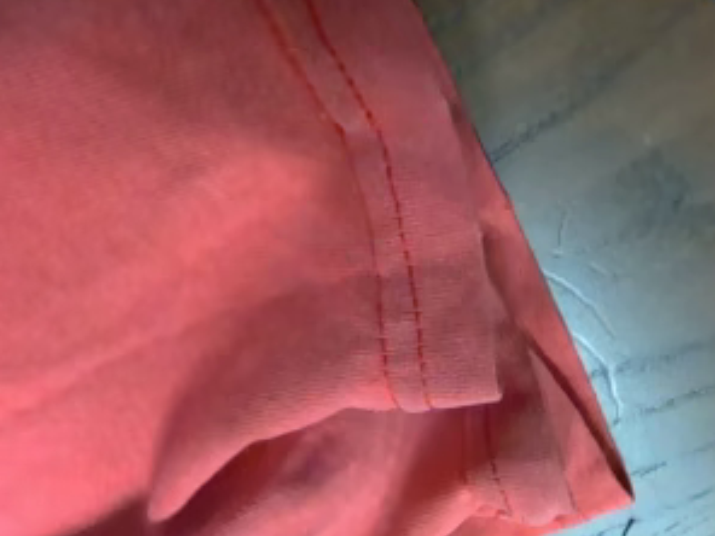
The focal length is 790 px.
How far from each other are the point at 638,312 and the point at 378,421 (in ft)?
0.205

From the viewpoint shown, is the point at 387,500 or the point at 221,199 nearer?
the point at 221,199

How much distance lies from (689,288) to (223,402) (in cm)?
10.3

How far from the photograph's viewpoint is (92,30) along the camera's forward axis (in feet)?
0.447

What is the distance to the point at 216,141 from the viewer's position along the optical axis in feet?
0.470

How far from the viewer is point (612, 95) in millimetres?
147

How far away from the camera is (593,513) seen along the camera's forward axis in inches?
7.44

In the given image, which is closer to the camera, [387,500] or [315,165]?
[315,165]

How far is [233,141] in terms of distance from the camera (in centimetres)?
14.3

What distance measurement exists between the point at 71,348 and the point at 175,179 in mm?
44

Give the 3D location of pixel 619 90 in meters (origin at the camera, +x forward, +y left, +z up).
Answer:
(0.147, -0.050, 0.034)

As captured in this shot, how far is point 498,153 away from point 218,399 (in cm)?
7.6

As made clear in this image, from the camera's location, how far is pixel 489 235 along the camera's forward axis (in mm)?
154

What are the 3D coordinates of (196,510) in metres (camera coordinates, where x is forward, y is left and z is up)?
(0.180, 0.036, -0.055)

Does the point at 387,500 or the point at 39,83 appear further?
the point at 387,500

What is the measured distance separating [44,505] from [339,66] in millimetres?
118

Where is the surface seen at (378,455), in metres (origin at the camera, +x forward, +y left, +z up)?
(0.173, -0.005, -0.042)

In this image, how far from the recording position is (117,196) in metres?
0.149

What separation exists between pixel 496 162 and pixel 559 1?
31mm

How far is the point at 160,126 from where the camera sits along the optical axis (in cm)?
14.3

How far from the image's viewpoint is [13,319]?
0.160 m
